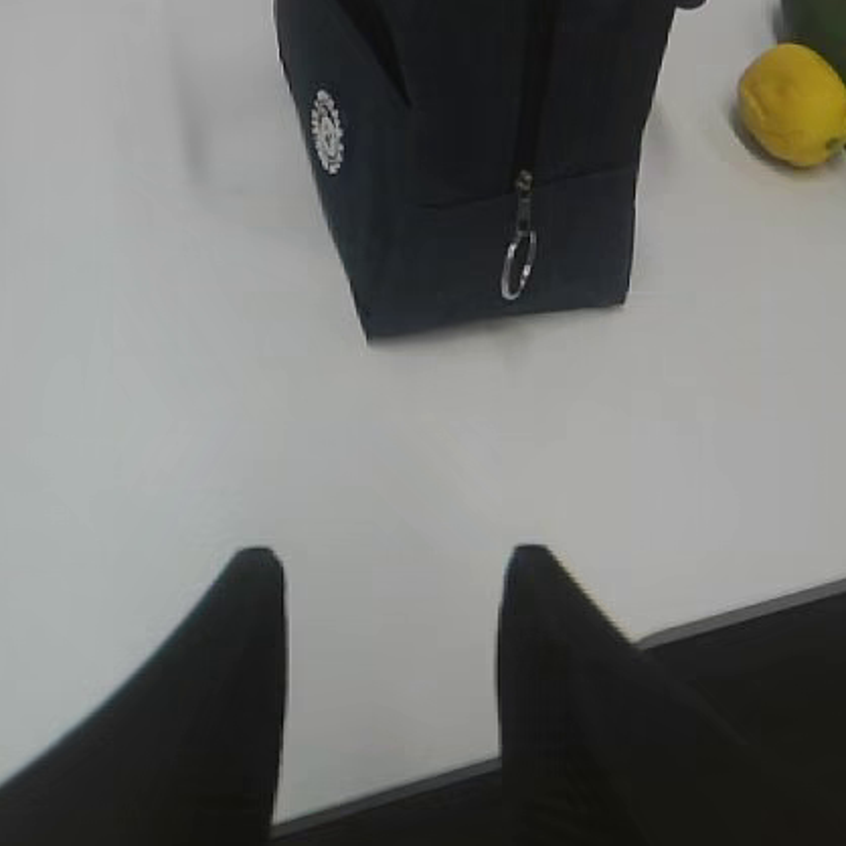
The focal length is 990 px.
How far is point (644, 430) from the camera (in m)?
0.396
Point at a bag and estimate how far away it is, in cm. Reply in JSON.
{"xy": [474, 104], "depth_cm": 32.7}
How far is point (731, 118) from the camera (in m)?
0.513
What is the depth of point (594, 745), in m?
0.078
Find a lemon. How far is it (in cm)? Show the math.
Location: (796, 102)
Endpoints: (750, 64), (839, 153)
Size in the image = sqrt((839 - 750)^2 + (153 - 64)^2) = 126 px
Actual size ≈ 6.1 cm
Depth = focal length * actual size / size in the image = 990 * 6.1 / 126 = 47.9 cm
